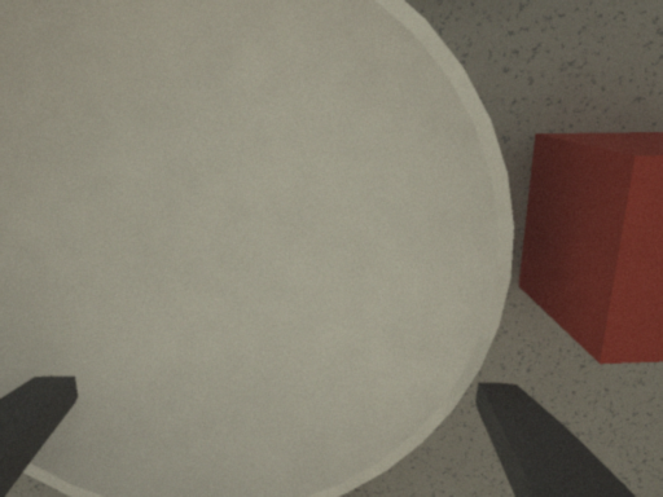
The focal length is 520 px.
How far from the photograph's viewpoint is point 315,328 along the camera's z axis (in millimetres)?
132

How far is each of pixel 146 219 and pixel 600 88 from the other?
4.32 inches

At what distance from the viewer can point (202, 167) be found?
11.8 cm

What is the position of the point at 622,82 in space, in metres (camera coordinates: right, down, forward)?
(0.068, -0.039, 0.122)

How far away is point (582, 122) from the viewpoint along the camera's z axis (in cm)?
12.4

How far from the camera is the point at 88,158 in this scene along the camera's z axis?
0.116 metres

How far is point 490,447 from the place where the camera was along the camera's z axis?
15.1cm

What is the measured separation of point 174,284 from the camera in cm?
12.6

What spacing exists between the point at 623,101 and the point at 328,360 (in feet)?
0.308

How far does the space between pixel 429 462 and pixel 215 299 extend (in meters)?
0.079

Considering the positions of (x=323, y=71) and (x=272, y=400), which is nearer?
(x=323, y=71)

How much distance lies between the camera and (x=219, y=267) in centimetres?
12.6

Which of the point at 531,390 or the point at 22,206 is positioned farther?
the point at 531,390

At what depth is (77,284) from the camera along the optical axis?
12.4 centimetres

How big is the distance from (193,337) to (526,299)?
8.7cm

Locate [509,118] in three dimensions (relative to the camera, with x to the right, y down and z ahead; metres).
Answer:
(0.042, -0.031, 0.123)
